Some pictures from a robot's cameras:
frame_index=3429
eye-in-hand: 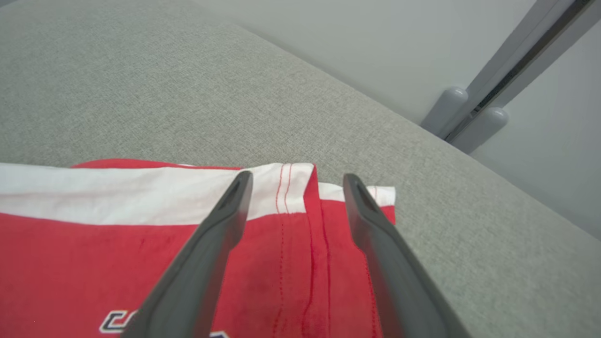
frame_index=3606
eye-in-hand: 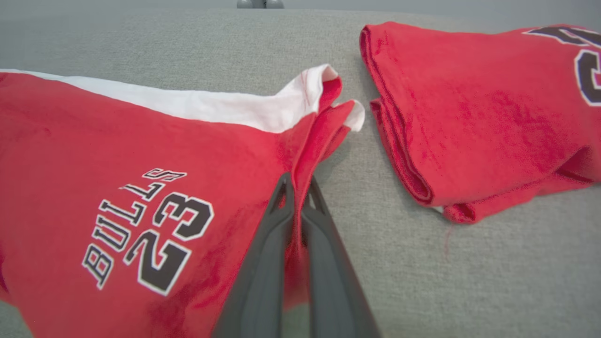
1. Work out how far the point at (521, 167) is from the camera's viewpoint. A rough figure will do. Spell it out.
five inches
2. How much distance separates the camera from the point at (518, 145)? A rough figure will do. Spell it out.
five inches
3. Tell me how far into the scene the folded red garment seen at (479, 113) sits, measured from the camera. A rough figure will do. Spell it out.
five inches
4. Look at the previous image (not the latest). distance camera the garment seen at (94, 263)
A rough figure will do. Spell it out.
four inches
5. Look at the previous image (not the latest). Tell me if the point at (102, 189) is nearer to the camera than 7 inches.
yes
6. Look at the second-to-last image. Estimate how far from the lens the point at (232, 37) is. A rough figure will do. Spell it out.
ten inches
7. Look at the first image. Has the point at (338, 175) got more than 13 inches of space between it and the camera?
no
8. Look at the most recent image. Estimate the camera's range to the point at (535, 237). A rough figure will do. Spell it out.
five inches
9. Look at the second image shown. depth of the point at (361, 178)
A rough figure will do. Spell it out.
six inches
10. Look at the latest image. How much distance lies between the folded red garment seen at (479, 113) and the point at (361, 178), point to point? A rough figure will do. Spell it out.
three inches
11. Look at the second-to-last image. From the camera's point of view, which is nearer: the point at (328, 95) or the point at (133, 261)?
the point at (133, 261)
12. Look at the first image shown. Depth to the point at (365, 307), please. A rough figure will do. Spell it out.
four inches
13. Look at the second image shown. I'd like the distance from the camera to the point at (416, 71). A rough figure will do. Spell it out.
six inches
